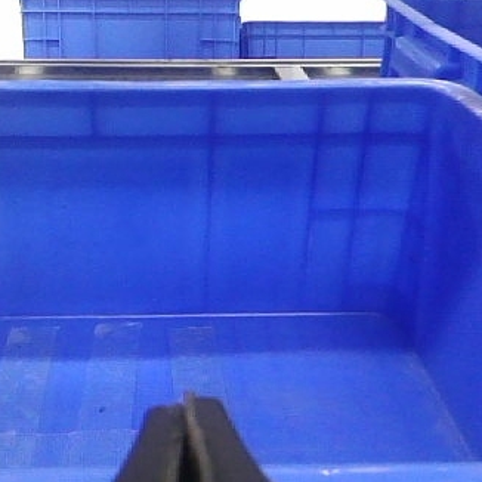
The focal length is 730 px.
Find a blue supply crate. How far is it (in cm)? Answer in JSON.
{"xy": [65, 27], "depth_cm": 145.8}
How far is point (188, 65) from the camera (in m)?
1.115
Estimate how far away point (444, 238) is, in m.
0.421
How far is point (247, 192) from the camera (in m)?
0.452
